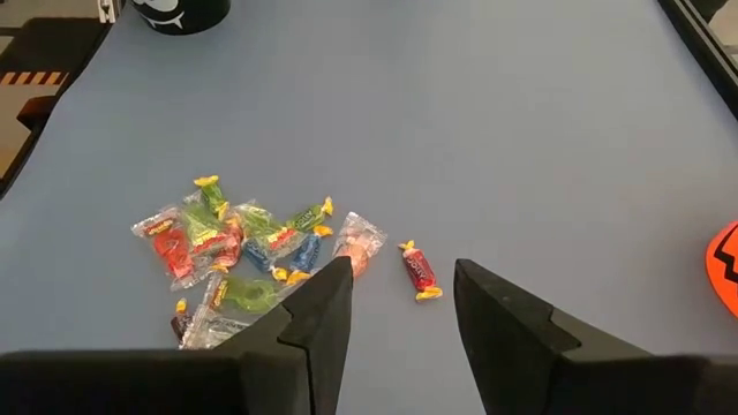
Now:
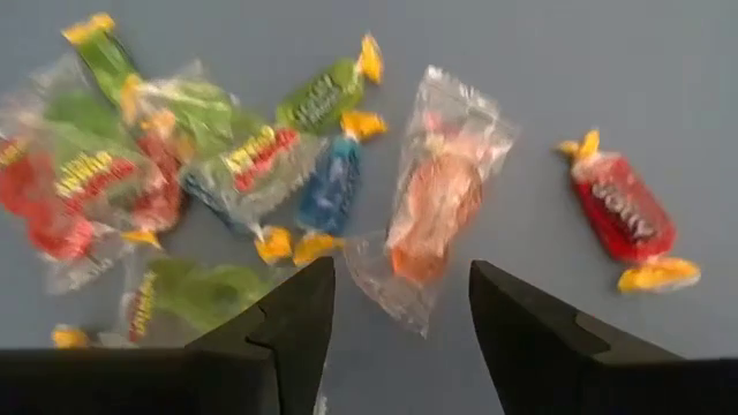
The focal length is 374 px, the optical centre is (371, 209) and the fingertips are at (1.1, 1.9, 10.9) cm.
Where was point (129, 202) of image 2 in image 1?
[219, 251]
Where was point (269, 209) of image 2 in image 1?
[281, 257]
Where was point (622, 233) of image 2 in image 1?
[416, 276]
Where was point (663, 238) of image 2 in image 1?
[430, 279]
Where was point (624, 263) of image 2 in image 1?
[418, 288]
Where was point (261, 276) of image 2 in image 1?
[274, 286]
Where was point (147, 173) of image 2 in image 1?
[230, 240]
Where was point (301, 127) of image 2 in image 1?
[297, 229]
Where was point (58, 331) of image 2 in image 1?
[180, 302]
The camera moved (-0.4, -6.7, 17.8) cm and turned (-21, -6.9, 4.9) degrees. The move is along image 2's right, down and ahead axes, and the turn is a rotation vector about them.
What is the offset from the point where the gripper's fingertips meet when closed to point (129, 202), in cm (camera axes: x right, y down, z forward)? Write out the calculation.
In image 1: (219, 251)
Lens distortion: small
With the camera's turn undone = (219, 251) rotated by (21, 6.9, -4.9) degrees = (265, 124)
Shift in x = 265 − 129 = 136 px
Pixels from centre = 265 − 371 = -106 px
Depth = (focal length × move right − pixels from centre × move ahead) ÷ shift = (374 × (-0.4) − (-106) × 17.8) ÷ 136 = (-149.6 − (-1886.8)) ÷ 136 = 1737.2 ÷ 136 = 12.8 cm
Right of the camera = (x − centre x) × depth ÷ focal length = (129 − 371) × 12.8 ÷ 374 = -8.3 cm
Down from the camera = (y − centre y) × depth ÷ focal length = (202 − 209) × 12.8 ÷ 374 = -0.2 cm
Offset = (right, down, depth) − fingertips = (-8.3, -0.2, 12.8) − (1.1, 1.9, 10.9) = (-9.4, -2.1, 1.9) cm
Between the fingers? no
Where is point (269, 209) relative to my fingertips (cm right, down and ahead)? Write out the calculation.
In image 1: (281, 257)
Lens distortion: small
With the camera's turn undone = (281, 257) rotated by (21, 6.9, -4.9) degrees = (325, 124)
Shift in y = 124 − 209 = -85 px
Pixels from centre = 124 − 209 = -85 px
Depth = (focal length × move down − pixels from centre × move ahead) ÷ shift = (374 × (-6.7) − (-85) × 17.8) ÷ (-85) = (-2505.8 − (-1513)) ÷ (-85) = -992.8 ÷ (-85) = 11.7 cm
Right of the camera = (x − centre x) × depth ÷ focal length = (269 − 371) × 11.7 ÷ 374 = -3.2 cm
Down from the camera = (y − centre y) × depth ÷ focal length = (209 − 209) × 11.7 ÷ 374 = 0.0 cm
Offset = (right, down, depth) − fingertips = (-3.2, 0.0, 11.7) − (1.1, 1.9, 10.9) = (-4.3, -1.9, 0.8) cm
Between the fingers? maybe
